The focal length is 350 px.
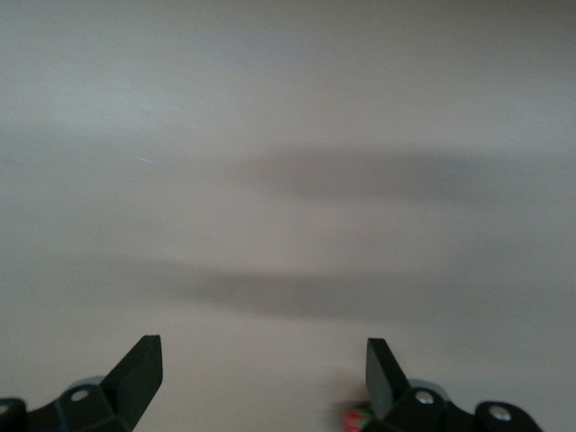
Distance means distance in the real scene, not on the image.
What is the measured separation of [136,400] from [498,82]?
247 millimetres

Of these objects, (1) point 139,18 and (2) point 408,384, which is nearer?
(2) point 408,384

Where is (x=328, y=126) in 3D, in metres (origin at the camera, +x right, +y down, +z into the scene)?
(0.023, -0.055, 0.212)

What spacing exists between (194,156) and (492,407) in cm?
19.0

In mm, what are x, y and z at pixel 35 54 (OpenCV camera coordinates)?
(-148, -95, 201)

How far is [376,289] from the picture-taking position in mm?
240

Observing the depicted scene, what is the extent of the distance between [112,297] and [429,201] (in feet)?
0.733

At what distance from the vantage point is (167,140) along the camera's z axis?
21.4 centimetres

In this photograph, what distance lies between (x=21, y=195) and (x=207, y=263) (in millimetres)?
126

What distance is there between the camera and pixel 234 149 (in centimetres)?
21.5

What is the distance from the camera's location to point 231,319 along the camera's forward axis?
0.800 feet

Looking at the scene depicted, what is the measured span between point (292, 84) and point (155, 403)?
24.8cm

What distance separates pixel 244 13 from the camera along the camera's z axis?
197mm

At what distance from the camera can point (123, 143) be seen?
21.4 centimetres

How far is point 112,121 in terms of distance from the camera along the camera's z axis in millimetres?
211

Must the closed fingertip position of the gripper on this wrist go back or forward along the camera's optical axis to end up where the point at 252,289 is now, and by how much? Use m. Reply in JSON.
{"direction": "forward", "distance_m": 0.075}

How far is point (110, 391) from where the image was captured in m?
0.111

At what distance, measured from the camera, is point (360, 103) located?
209 mm

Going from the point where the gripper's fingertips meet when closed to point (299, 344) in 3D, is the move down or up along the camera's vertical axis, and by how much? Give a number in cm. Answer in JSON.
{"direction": "down", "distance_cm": 3.1}

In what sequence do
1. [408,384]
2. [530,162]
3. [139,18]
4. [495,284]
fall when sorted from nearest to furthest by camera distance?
1. [408,384]
2. [139,18]
3. [530,162]
4. [495,284]

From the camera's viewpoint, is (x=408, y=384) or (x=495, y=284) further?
(x=495, y=284)

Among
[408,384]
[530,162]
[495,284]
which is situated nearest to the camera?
[408,384]

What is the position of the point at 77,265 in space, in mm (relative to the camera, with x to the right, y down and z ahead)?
(-143, 32, 233)

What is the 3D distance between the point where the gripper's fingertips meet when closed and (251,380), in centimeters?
11.2

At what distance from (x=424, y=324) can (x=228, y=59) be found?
0.218 m

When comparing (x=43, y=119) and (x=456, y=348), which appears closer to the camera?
(x=43, y=119)

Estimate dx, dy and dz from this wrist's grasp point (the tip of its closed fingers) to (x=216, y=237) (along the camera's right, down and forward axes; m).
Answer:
(-0.038, -0.047, 0.065)
